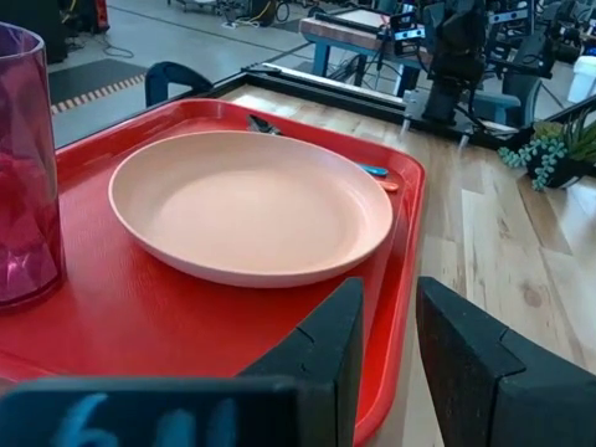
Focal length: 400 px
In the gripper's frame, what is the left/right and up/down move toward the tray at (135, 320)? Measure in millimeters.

left: 162; down: 97

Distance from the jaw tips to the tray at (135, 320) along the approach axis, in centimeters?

13.6

